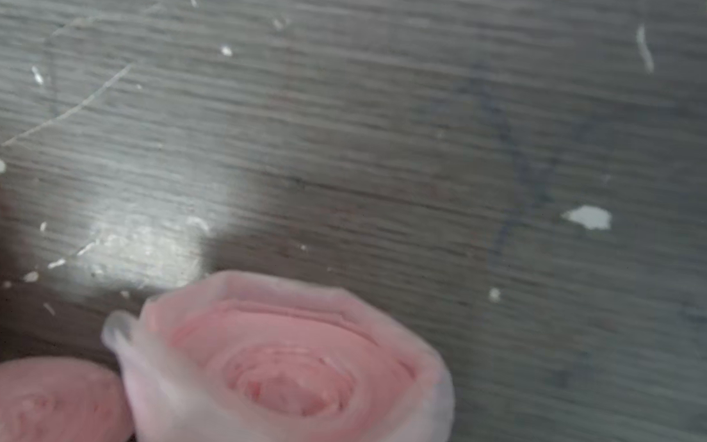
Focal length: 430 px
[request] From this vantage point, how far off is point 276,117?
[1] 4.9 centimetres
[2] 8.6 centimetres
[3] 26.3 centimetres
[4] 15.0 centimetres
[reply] 2
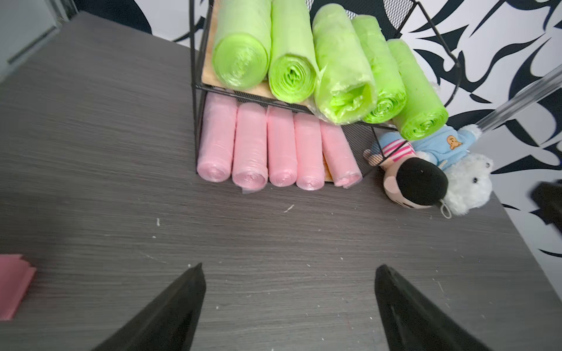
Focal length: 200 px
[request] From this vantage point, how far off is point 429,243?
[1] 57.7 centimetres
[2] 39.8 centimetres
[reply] 2
